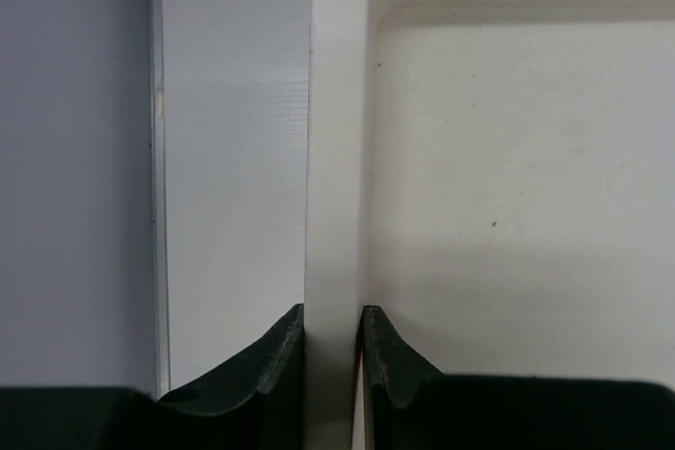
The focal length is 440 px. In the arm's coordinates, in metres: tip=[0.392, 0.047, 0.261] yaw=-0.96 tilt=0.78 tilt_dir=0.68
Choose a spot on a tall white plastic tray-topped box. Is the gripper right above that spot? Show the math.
Tall white plastic tray-topped box: pixel (508, 166)
Where the gripper would land: (334, 314)
Offset right in the picture ≈ 0.057 m
Offset up in the picture ≈ 0.050 m
Picture right, in the arm's axes = (cos(yaw), sin(yaw)) = (cos(-0.96), sin(-0.96)) = (0.574, -0.819)
Picture up, in the arm's axes = (-sin(yaw), cos(yaw)) = (0.819, 0.574)
Move = offset right · picture right + offset up · picture up = 0.057 · (0.574, -0.819) + 0.050 · (0.819, 0.574) = (0.074, -0.018) m
Goal = tip + move = (0.392, 0.047) + (0.074, -0.018) = (0.466, 0.029) m
Length of the move = √(0.074² + (-0.018)²) = 0.076 m
Lined up (within 0.02 m)? 0.076 ≥ 0.02, so no
